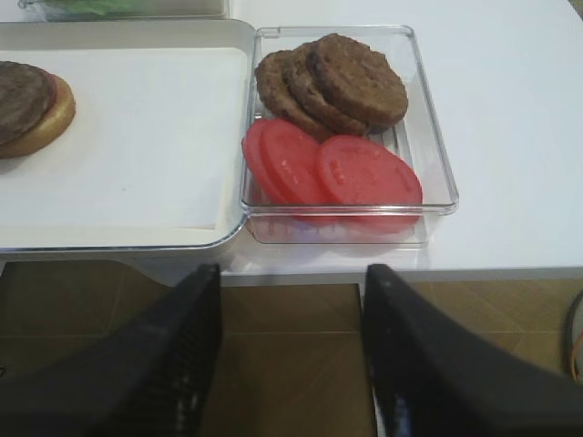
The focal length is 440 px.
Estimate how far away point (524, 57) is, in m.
0.44
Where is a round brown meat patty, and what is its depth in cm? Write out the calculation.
Pixel: (355, 77)
Edge pixels: (308, 55), (407, 105)
Span in pixels = √((407 − 308)² + (105 − 55)²) = 111 px
Actual span ≈ 8.8 cm
Distance = focal length × actual span ÷ span in pixels = 440 × 8.8 ÷ 111 = 34.9 cm
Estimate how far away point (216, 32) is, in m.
0.43
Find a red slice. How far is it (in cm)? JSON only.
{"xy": [251, 149], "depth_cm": 28.0}
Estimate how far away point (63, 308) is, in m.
1.17
